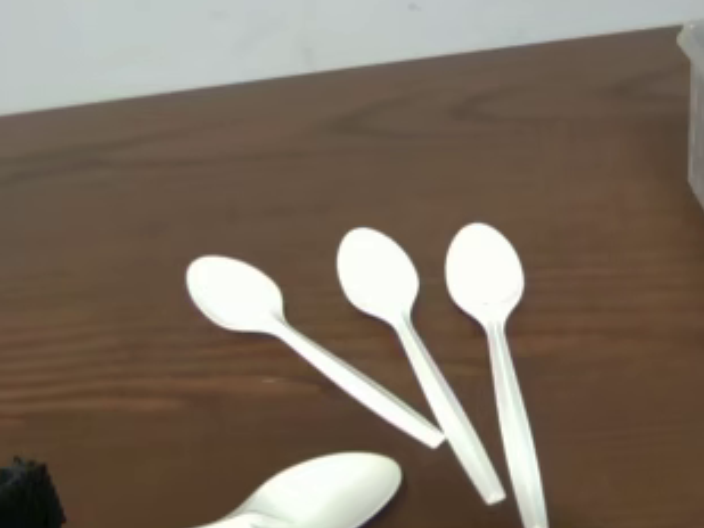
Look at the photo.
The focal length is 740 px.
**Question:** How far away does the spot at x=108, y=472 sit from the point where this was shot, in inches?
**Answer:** Approximately 12.5 in.

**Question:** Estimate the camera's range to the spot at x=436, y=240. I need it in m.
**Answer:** 0.405 m, roughly.

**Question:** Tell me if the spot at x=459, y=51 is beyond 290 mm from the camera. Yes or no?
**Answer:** yes

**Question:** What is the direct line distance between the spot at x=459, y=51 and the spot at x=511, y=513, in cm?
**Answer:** I get 41.8 cm.

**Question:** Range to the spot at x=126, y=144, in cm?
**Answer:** The camera is 55.5 cm from the spot at x=126, y=144.

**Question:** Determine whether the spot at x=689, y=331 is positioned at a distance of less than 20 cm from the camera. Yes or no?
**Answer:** no

